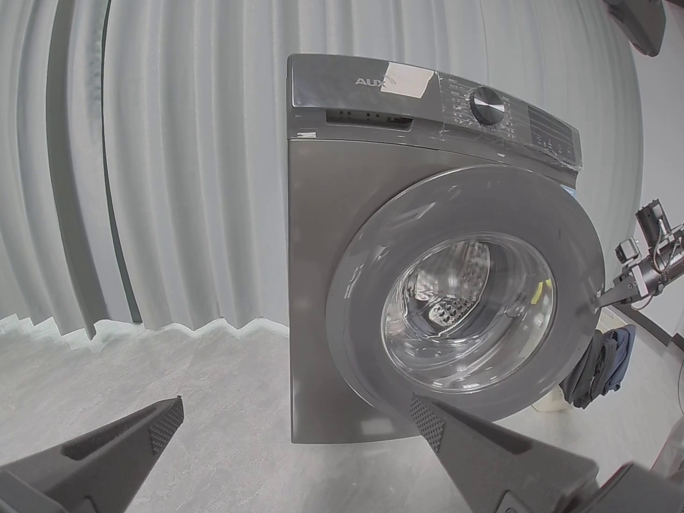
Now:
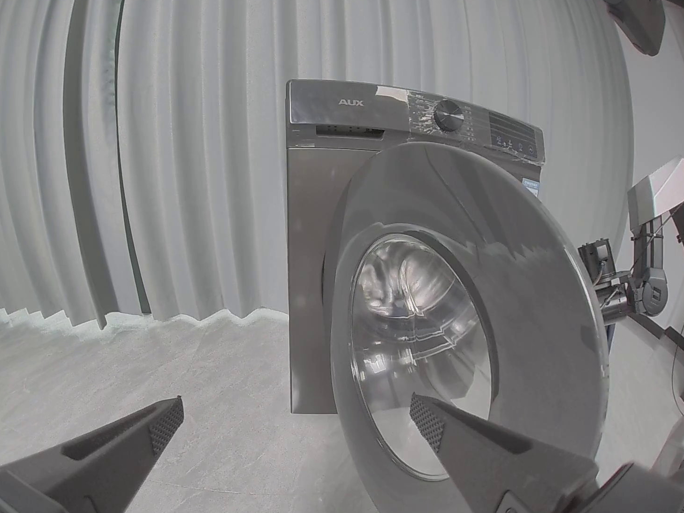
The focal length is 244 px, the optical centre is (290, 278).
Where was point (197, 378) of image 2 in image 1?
[189, 398]
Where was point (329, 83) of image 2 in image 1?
[342, 58]
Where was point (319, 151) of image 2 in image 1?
[326, 143]
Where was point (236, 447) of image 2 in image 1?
[230, 479]
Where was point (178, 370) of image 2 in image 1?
[169, 389]
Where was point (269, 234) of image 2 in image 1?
[269, 239]
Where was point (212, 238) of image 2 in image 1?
[206, 243]
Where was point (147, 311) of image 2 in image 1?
[138, 320]
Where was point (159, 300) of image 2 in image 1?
[150, 308]
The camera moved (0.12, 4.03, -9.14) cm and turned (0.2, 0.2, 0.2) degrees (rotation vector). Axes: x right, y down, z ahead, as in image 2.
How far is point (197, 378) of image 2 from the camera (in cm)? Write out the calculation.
Same point in image 1: (189, 398)
Lens distortion: too large to triangulate
Estimated depth ≈ 81.7 cm
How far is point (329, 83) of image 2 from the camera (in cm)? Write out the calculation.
Same point in image 1: (342, 58)
Lens distortion: too large to triangulate
Estimated depth ≈ 34.3 cm
